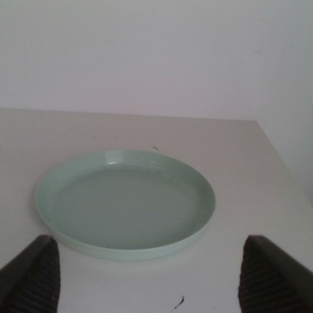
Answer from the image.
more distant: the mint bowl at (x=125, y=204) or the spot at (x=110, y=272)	the mint bowl at (x=125, y=204)
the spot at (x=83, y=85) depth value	0.624 meters
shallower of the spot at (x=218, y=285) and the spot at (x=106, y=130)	the spot at (x=218, y=285)
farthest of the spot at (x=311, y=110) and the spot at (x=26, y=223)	the spot at (x=311, y=110)
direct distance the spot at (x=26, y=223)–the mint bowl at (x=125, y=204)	0.104 meters
